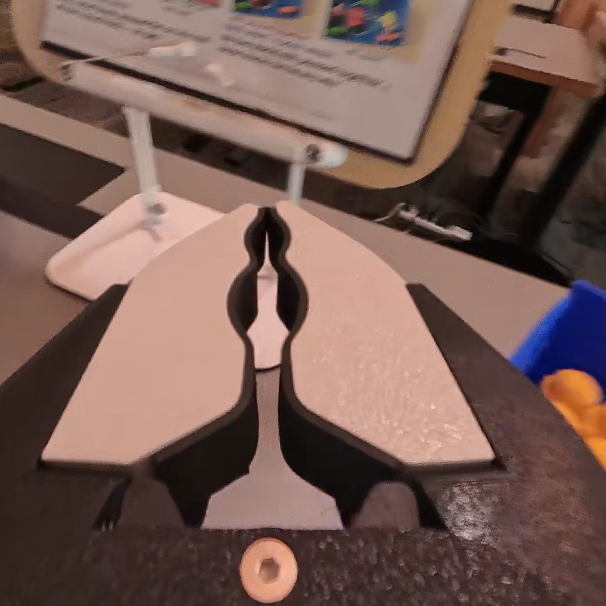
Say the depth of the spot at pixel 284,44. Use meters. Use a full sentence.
The spot at pixel 284,44 appears at a camera distance of 0.273 m.
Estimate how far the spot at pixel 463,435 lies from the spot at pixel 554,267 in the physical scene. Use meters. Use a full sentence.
The distance separating the spot at pixel 554,267 and the spot at pixel 463,435 is roughly 1.766 m.
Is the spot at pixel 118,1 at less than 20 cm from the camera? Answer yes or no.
No.
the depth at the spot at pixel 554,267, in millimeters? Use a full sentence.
The spot at pixel 554,267 lies at roughly 1637 mm from the camera.
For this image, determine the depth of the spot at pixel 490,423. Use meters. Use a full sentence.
The spot at pixel 490,423 has a depth from the camera of 0.074 m.
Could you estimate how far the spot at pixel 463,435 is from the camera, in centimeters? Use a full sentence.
Measured from the camera, the spot at pixel 463,435 is 7.2 cm away.
